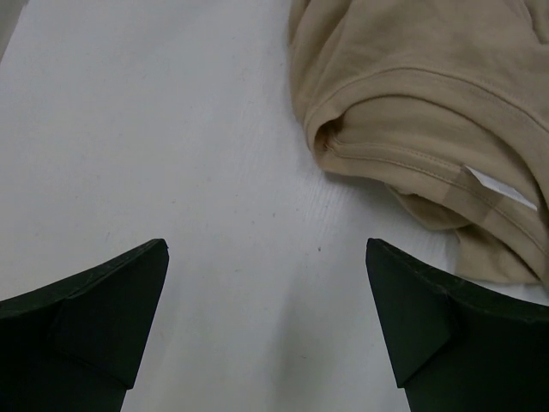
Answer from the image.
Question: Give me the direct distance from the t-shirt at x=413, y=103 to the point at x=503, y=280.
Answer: 4.8 inches.

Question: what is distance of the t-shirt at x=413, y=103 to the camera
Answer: 8.2 inches.

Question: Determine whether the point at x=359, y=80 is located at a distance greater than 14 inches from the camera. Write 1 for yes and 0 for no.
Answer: 0

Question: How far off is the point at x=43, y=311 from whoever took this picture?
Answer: 2.9 inches.

